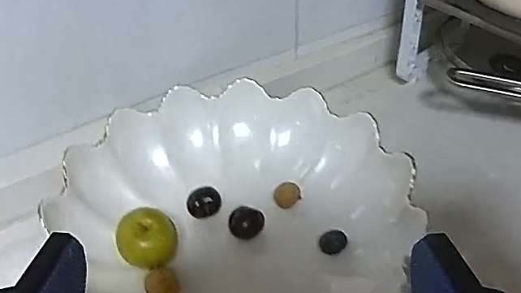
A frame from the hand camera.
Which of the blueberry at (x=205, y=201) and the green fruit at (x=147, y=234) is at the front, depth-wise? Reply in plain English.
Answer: Should be the green fruit.
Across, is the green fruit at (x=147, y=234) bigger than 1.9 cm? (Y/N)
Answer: Y
